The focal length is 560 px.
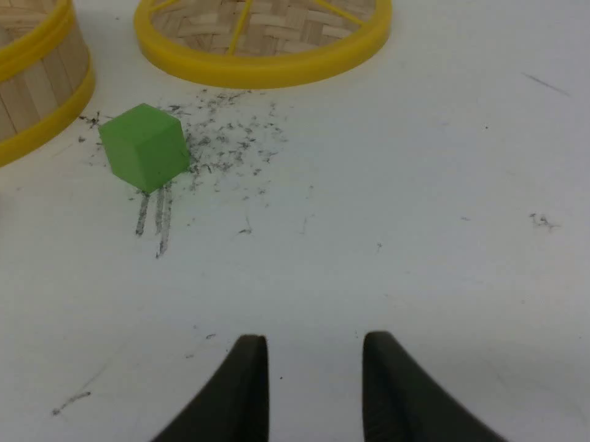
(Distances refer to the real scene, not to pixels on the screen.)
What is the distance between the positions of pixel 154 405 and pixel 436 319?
0.428 ft

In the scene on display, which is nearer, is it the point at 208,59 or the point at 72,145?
the point at 72,145

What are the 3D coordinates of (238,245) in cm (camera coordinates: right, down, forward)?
(-3.0, 1.3, 29.8)

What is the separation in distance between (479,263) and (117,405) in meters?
0.18

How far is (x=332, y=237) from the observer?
0.984 feet

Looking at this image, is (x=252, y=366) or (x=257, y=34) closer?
(x=252, y=366)

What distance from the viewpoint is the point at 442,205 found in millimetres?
314

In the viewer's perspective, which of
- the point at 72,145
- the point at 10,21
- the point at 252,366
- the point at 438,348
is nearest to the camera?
the point at 252,366

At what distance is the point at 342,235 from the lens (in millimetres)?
301

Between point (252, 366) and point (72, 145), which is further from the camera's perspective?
point (72, 145)

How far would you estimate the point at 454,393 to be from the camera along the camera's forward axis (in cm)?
23.0

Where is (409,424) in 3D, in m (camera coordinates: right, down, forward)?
(0.016, 0.029, 0.079)

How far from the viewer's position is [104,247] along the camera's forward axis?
30.2 centimetres

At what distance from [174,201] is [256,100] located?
0.12 metres

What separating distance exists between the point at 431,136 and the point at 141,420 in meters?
0.24

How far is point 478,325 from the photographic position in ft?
0.83

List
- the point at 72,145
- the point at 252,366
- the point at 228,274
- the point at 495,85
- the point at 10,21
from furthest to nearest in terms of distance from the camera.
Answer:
the point at 10,21 → the point at 495,85 → the point at 72,145 → the point at 228,274 → the point at 252,366

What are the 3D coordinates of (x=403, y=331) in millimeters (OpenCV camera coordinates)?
(49, 50, 254)

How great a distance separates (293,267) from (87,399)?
4.44 inches

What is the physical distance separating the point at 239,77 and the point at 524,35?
23.5 centimetres

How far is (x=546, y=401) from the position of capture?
0.23 m

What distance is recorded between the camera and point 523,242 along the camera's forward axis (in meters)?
0.29

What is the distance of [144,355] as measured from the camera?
25.0 cm
